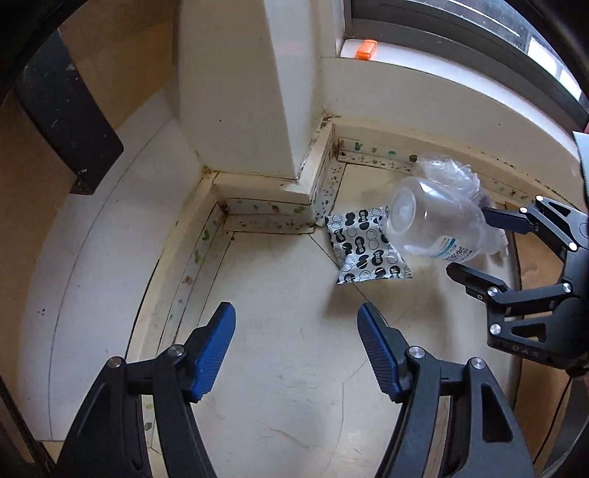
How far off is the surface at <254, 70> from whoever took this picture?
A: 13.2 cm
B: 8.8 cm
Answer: B
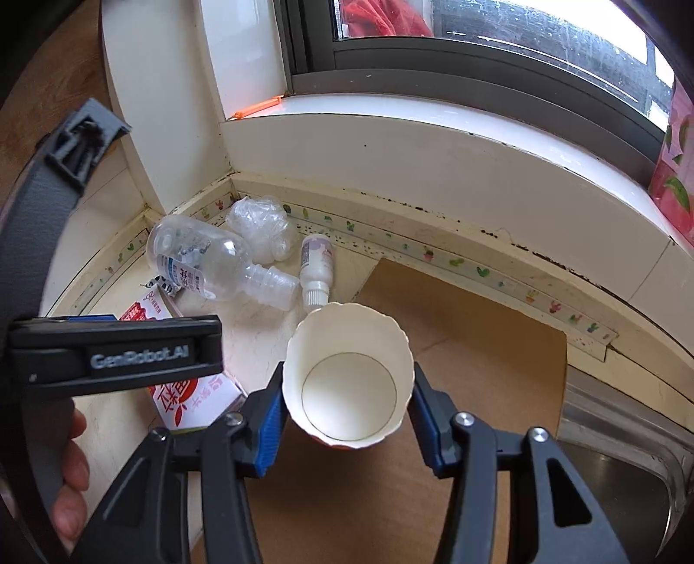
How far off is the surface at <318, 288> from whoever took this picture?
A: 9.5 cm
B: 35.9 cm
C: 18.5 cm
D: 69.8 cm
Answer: C
